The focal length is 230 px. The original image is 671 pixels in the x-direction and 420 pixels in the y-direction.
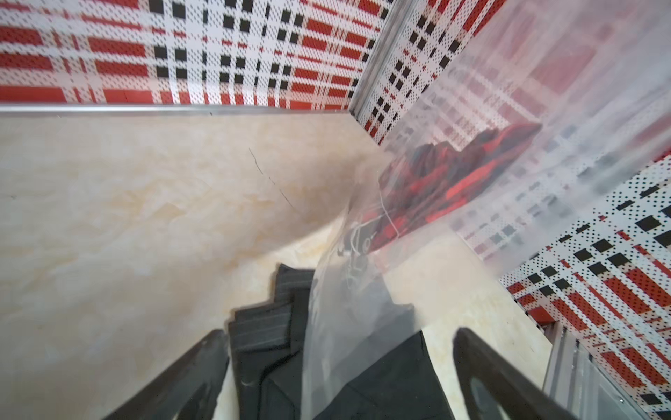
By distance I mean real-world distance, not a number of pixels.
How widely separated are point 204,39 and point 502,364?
577 millimetres

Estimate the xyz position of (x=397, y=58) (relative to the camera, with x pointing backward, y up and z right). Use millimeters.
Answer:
(-652, 386, 166)

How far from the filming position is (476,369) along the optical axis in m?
0.08

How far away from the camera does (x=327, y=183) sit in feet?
1.62

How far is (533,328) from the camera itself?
18.80 inches

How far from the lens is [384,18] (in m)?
0.60

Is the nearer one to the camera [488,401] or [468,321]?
[488,401]

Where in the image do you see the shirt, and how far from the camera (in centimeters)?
(269, 348), 26.5 centimeters

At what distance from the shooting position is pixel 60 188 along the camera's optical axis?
0.939 ft

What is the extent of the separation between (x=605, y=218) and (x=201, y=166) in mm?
735

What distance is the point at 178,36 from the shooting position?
409 millimetres

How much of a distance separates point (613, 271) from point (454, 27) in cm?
57.0

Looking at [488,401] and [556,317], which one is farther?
[556,317]

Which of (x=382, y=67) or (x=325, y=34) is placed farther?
(x=382, y=67)

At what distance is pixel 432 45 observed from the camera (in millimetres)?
580

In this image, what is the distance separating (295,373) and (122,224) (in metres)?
0.27

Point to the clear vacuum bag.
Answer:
[472, 120]

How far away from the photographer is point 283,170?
1.514ft

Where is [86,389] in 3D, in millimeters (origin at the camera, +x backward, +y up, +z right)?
(-201, -146, -217)
